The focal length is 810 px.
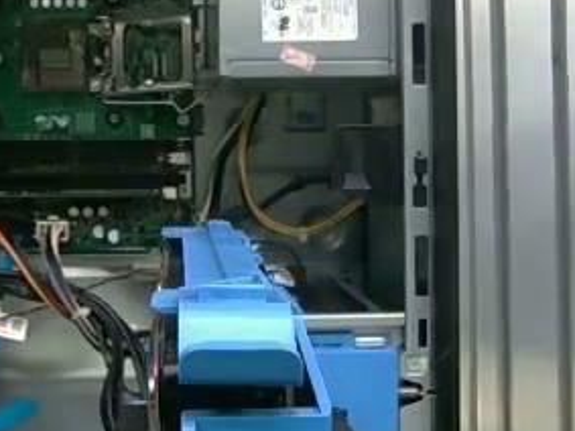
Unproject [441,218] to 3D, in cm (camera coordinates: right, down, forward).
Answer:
(6.5, 0.1, 36.1)

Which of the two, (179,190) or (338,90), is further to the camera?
(179,190)

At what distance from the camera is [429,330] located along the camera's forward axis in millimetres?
367

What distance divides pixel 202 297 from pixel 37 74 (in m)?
0.38

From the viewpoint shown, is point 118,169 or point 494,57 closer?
point 118,169

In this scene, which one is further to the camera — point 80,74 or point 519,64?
point 519,64

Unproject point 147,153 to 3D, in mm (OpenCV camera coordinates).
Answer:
(-85, -38, 484)

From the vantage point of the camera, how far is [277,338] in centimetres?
12.2

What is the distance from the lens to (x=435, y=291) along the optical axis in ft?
1.20

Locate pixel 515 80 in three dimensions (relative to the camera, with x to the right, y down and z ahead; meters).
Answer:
(0.145, -0.088, 0.540)

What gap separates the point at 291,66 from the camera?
14.11 inches

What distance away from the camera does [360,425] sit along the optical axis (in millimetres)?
364

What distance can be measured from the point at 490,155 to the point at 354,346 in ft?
0.74

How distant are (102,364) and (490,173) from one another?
0.913 ft

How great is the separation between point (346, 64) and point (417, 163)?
0.05 meters

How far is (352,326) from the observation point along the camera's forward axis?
36.5 cm

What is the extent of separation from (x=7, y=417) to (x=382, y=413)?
0.18 metres

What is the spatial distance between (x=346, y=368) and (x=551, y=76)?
0.28 meters

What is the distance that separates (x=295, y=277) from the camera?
459 millimetres

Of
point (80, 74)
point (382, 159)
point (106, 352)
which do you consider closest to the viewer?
point (382, 159)

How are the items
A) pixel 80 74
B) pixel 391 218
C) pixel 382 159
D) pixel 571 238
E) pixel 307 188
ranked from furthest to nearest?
pixel 571 238
pixel 307 188
pixel 80 74
pixel 391 218
pixel 382 159

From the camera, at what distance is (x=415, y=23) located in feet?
1.16

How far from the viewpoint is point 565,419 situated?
0.56 meters
